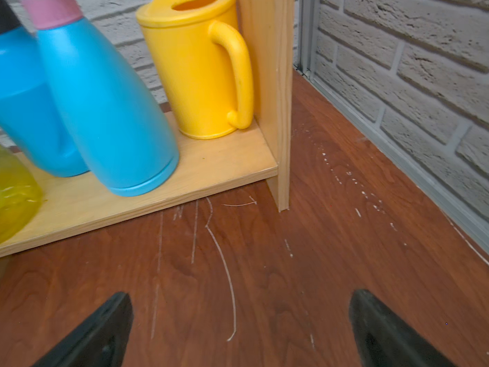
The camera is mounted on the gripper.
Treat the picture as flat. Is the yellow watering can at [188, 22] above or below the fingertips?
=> Above
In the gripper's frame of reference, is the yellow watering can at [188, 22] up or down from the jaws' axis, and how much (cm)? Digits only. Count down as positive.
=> -10.5
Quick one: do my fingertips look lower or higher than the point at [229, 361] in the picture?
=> Higher
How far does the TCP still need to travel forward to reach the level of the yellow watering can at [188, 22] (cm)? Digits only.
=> 16.4
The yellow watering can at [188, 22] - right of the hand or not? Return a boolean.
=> False
